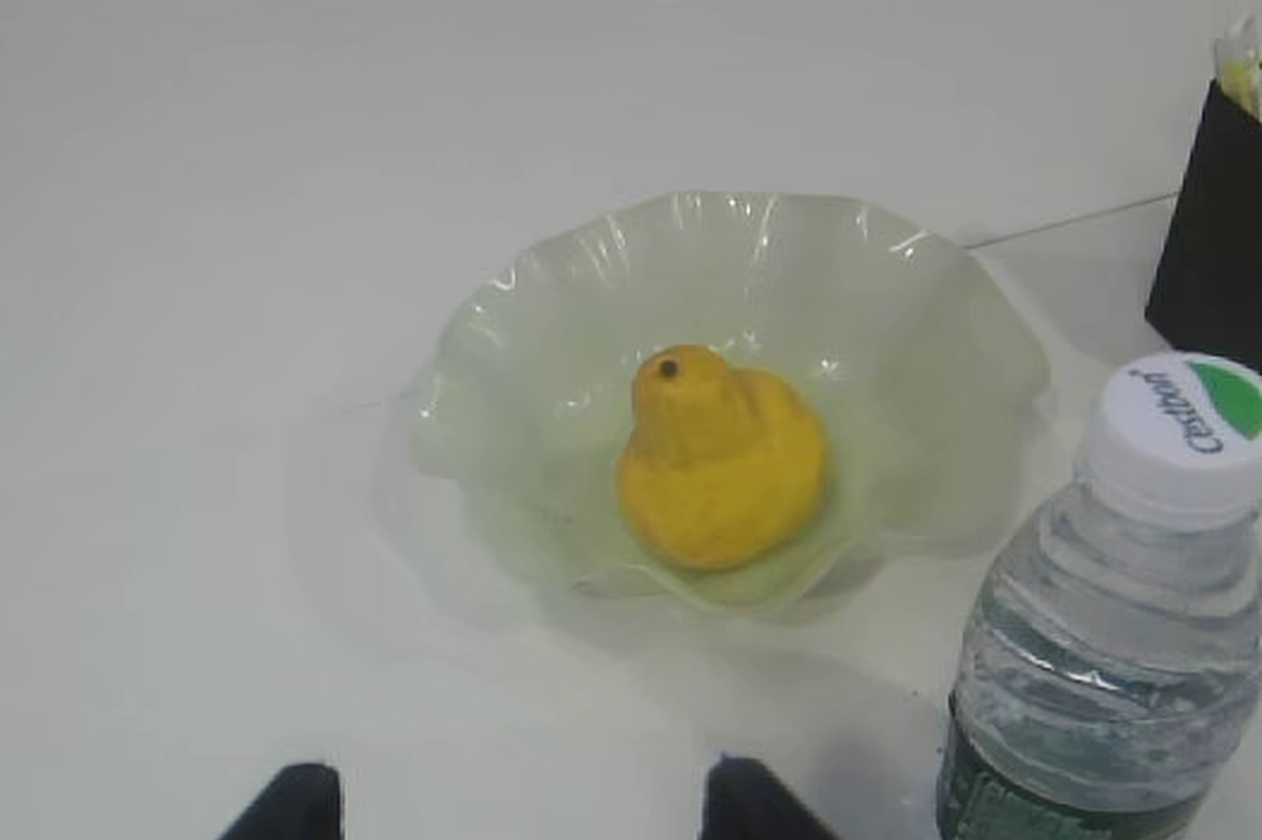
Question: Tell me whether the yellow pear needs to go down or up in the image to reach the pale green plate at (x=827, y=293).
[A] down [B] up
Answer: B

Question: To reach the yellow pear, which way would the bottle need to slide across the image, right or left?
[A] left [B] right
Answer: A

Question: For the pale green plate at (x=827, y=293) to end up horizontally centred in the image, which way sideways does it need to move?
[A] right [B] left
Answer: B

